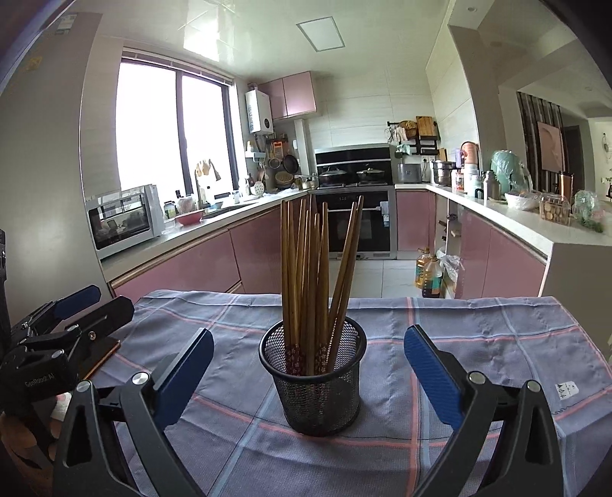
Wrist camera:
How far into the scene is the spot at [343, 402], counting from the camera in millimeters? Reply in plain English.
Looks like 176 mm.

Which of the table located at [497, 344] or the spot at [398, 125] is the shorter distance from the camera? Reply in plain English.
Going with the table located at [497, 344].

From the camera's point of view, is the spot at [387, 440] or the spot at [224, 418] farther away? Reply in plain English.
It's the spot at [224, 418].

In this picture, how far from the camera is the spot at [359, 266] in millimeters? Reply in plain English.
It's 2382 mm away.

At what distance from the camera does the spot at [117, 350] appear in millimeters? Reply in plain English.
Close to 315 mm.

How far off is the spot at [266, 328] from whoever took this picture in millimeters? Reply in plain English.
Approximately 363 mm.

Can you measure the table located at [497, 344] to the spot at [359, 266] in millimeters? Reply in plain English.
2171 mm or so.

